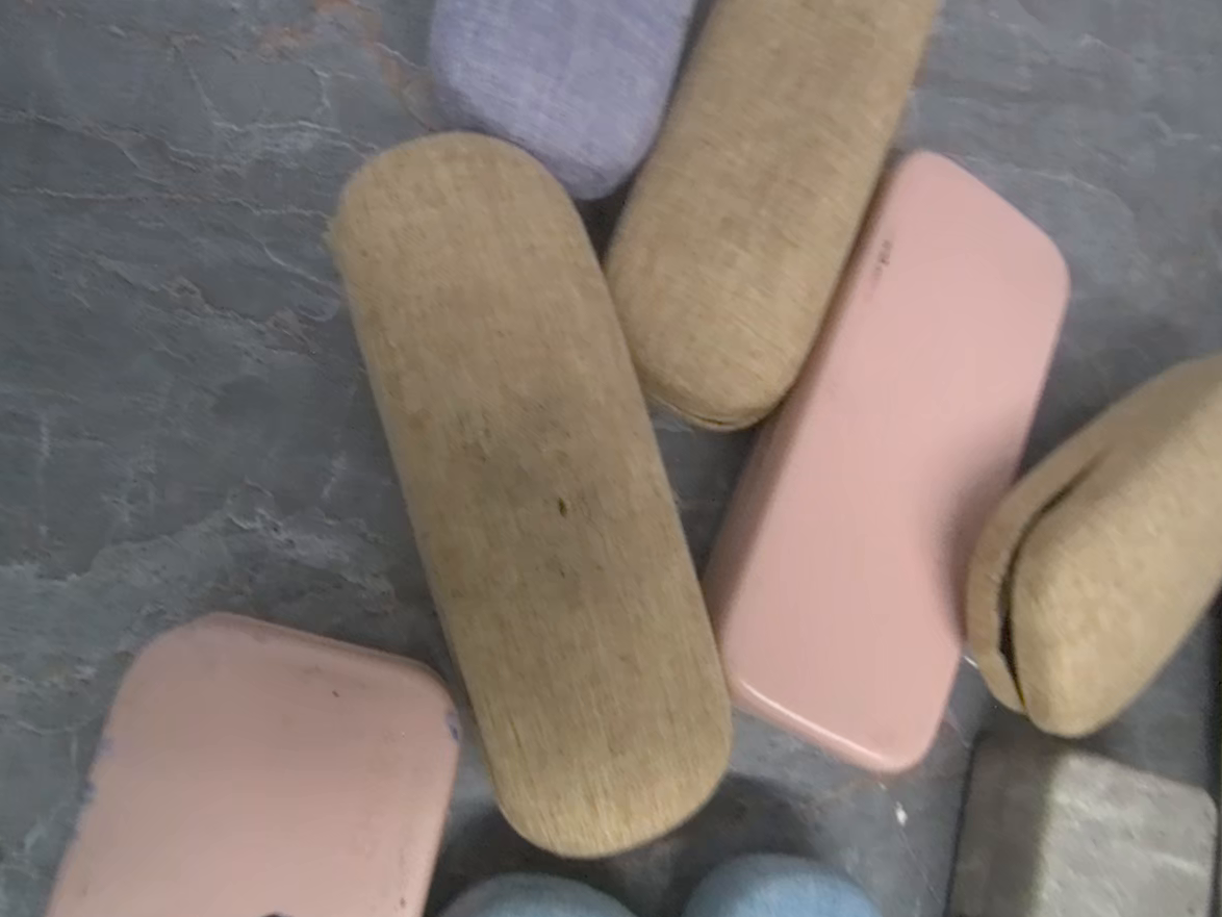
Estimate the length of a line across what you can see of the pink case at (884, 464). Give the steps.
Physical size ≈ 16.1 cm
Endpoints: (793, 733), (981, 184)
Size in pixels = √((981 − 793)² + (733 − 184)²) = 580 px
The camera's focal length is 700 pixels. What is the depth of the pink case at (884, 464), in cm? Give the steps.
Distance from the camera = focal length × physical size / size in pixels = 700 × 16.1 / 580 = 19.4 cm
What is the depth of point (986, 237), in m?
0.207
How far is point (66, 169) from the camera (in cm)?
16.5
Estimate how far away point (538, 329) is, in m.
0.155
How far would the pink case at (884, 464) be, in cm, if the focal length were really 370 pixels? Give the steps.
Distance from the camera = focal length × physical size / size in pixels = 370 × 16.1 / 580 = 10.3 cm
